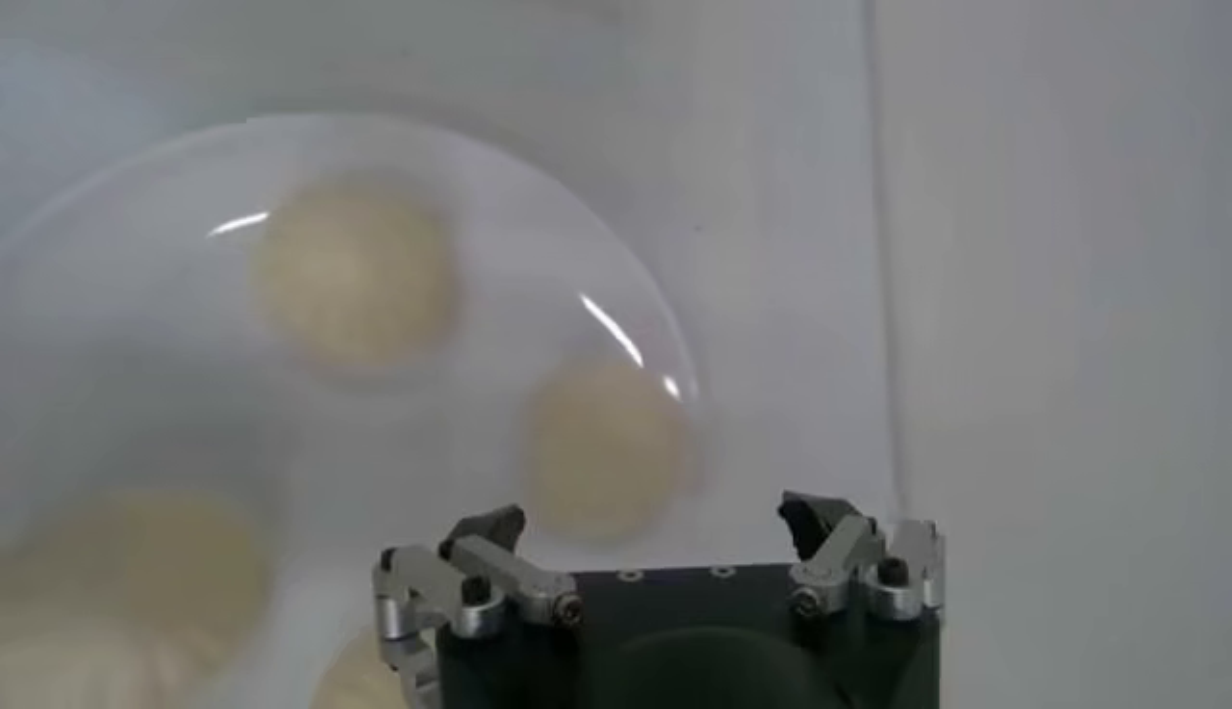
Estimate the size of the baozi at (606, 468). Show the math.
Actual span: about 9.7 cm
Edge pixels: (606, 359), (606, 544)
Span in the image = 544 - 359 = 185 px
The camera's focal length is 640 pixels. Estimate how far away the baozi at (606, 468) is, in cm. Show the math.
Distance = focal length * actual span / span in the image = 640 * 9.7 / 185 = 33.6 cm
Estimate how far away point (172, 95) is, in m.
0.275
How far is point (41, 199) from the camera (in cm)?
24.9
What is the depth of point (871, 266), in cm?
45.5
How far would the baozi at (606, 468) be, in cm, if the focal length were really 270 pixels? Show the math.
Distance = focal length * actual span / span in the image = 270 * 9.7 / 185 = 14.2 cm
